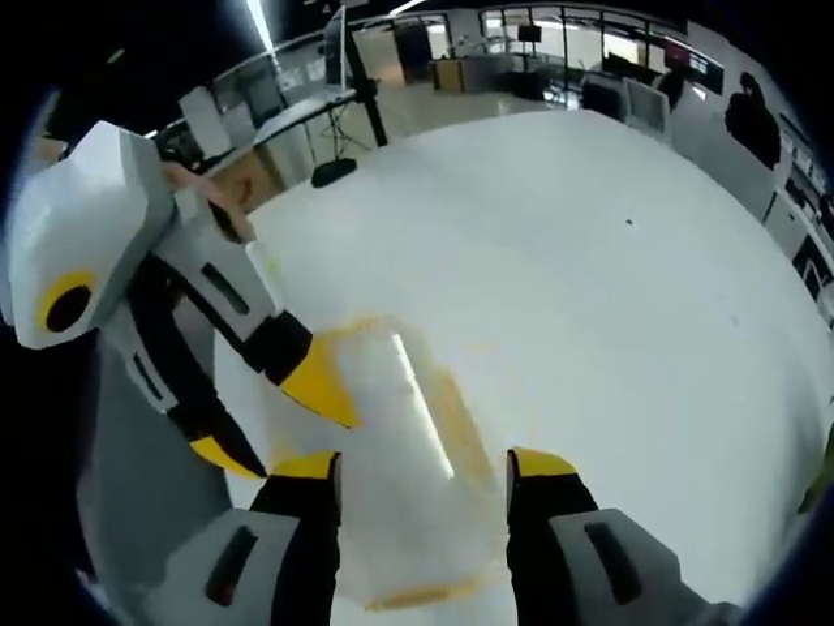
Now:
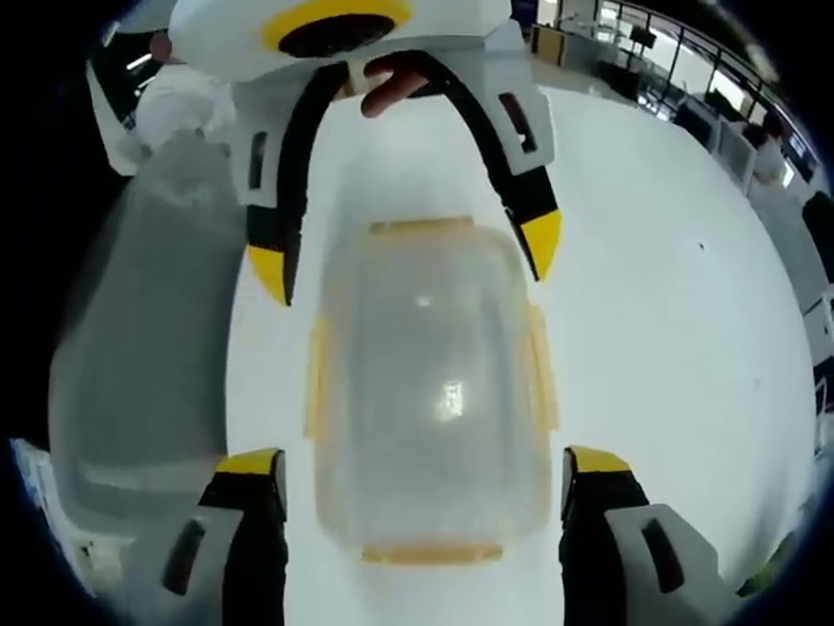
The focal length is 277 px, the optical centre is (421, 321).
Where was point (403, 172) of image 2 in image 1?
[325, 271]
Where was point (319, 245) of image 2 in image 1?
hidden
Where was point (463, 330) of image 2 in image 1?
[404, 404]
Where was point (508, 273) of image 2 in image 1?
[432, 339]
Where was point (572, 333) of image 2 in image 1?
[506, 372]
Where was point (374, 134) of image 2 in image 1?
[296, 238]
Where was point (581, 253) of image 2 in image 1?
[499, 292]
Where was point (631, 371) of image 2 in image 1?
[579, 383]
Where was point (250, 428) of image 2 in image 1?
hidden
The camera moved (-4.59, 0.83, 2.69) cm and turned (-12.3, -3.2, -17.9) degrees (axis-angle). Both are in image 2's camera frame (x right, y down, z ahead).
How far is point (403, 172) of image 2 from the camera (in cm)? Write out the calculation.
Same point in image 1: (325, 271)
Lens distortion: too large to triangulate
Depth: about 28.2 cm
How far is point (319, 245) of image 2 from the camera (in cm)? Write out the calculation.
Same point in image 1: hidden, so can't triangulate
Depth: about 24.9 cm
